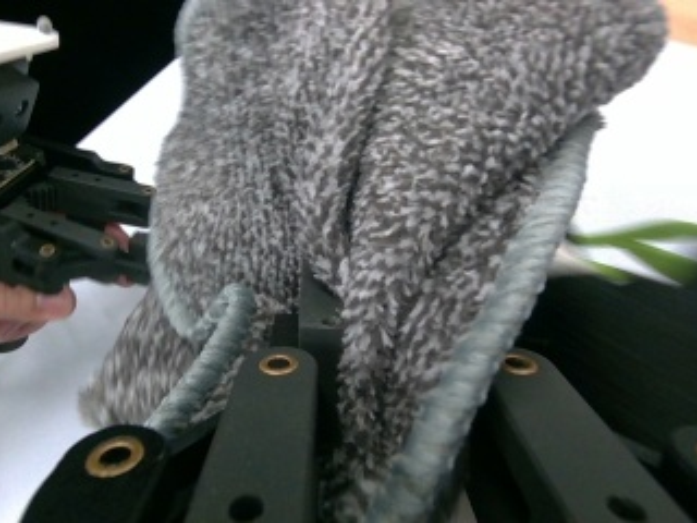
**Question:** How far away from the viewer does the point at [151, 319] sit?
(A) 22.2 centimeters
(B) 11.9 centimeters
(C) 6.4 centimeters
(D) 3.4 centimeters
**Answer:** B

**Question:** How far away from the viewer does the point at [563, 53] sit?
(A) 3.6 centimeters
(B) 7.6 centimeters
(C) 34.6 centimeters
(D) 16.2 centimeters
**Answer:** B

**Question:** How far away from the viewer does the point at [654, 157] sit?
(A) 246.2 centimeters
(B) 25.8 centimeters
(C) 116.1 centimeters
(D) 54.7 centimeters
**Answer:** B

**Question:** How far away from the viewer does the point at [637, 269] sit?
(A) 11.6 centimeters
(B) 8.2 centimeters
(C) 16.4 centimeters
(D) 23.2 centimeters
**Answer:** D

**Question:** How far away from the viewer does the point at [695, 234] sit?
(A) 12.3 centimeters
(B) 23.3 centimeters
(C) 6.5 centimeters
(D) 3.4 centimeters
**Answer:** B

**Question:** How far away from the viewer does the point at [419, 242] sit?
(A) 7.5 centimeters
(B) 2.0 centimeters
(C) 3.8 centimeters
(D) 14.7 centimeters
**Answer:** A

